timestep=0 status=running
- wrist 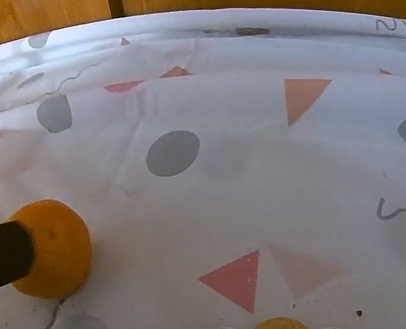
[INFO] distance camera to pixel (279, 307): 5.0 inches
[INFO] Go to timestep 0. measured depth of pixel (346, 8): 11.8 inches
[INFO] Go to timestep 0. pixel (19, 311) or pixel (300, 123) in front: Pixel (19, 311)
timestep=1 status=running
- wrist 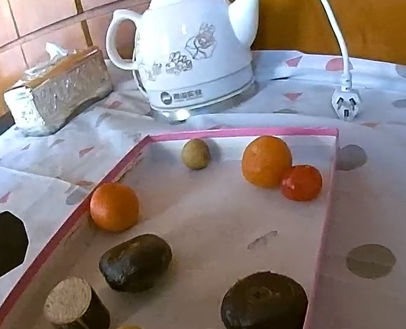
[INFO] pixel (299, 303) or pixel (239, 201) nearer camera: Pixel (299, 303)
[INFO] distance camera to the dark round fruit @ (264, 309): 6.4 inches
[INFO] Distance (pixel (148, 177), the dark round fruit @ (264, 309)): 8.2 inches
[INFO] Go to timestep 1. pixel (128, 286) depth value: 8.2 inches
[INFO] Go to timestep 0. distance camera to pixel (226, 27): 12.7 inches
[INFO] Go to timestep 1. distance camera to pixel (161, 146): 14.3 inches
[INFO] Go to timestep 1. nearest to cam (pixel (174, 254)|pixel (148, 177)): Pixel (174, 254)
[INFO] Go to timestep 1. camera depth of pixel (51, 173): 17.5 inches
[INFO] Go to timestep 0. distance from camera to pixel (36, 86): 12.8 inches
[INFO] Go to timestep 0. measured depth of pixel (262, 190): 6.8 inches
